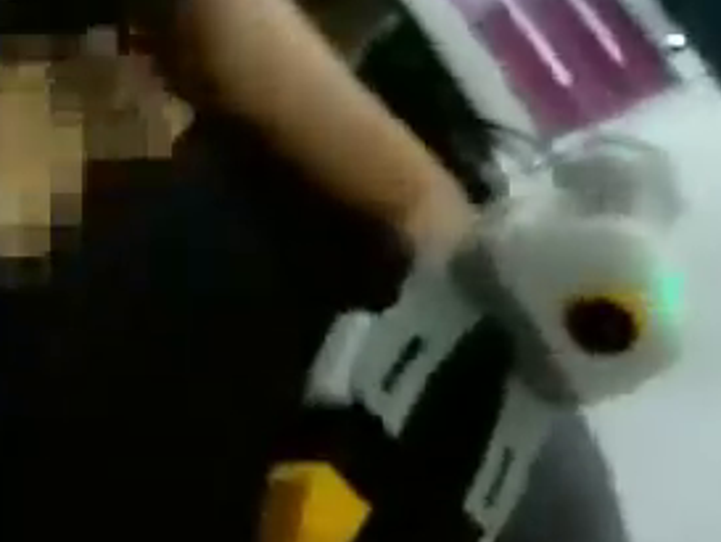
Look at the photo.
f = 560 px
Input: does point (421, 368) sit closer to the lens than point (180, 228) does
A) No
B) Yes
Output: B
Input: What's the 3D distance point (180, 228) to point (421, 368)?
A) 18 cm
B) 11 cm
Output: B
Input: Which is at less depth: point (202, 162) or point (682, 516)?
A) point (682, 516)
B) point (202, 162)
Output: B
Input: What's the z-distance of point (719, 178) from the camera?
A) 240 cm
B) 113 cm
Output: B
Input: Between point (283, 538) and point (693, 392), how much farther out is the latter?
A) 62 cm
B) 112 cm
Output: A
